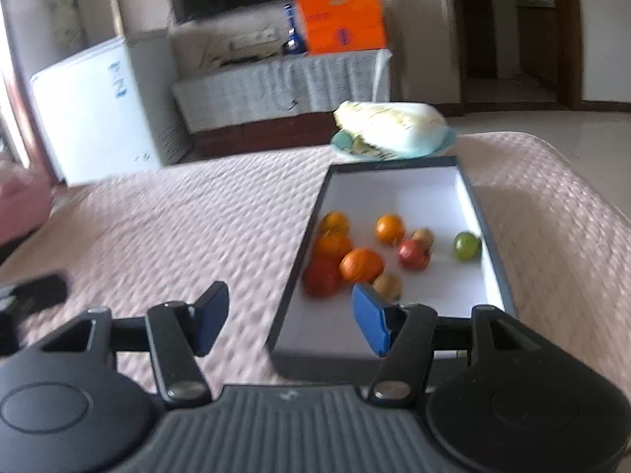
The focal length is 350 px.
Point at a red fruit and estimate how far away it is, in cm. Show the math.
Location: (415, 257)
Opposite edges: (414, 239), (414, 270)
Apparent size = 270 - 239 = 31 px
True size ≈ 2.8 cm
Depth = focal length × true size / apparent size = 350 × 2.8 / 31 = 31.6 cm
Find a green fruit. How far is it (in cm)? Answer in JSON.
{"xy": [467, 246], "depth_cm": 29.6}
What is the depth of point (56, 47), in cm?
203.1
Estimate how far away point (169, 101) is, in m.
2.038
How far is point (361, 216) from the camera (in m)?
0.411
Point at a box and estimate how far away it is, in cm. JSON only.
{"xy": [341, 14], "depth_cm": 156.5}
